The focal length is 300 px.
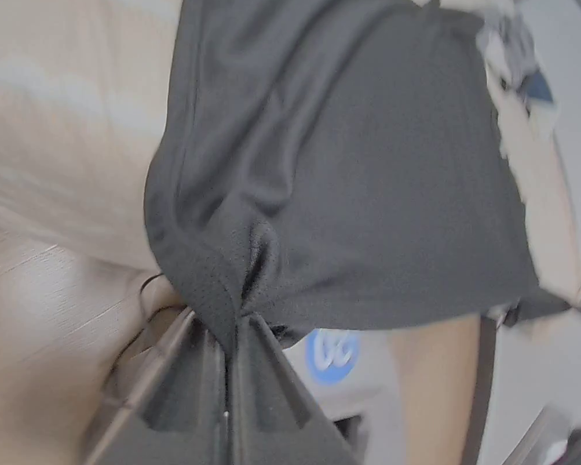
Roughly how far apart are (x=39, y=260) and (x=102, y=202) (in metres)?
0.367

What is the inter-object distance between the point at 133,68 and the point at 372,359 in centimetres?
47.5

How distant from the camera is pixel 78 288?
434 mm

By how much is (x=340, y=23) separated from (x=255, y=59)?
10.9cm

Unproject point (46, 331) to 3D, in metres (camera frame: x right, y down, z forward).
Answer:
(-0.383, 0.188, 0.395)

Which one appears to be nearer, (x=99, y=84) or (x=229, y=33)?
(x=99, y=84)

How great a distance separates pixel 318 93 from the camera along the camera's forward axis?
0.649 ft

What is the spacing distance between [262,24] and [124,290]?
484 millimetres

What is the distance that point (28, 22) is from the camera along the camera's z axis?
0.288 ft

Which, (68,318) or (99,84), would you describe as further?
(68,318)

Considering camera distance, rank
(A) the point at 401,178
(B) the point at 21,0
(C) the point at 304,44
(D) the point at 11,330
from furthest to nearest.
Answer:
(D) the point at 11,330 → (A) the point at 401,178 → (C) the point at 304,44 → (B) the point at 21,0

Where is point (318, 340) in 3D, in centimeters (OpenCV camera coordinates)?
(3.9, 13.9, 39.6)

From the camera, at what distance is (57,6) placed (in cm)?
9.6

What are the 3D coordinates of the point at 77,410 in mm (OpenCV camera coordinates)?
(-338, 330, 415)

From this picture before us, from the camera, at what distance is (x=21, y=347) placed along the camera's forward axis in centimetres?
36.6

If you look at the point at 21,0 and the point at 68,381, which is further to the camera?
the point at 68,381

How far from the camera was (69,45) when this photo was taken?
103 mm

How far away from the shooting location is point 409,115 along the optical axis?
27.8cm

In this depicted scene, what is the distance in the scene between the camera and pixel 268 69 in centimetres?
17.2

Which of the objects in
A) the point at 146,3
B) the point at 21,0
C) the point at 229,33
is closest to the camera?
the point at 21,0

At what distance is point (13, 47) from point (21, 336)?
49.0cm

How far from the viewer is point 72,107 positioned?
0.111m

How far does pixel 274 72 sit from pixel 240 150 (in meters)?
0.063
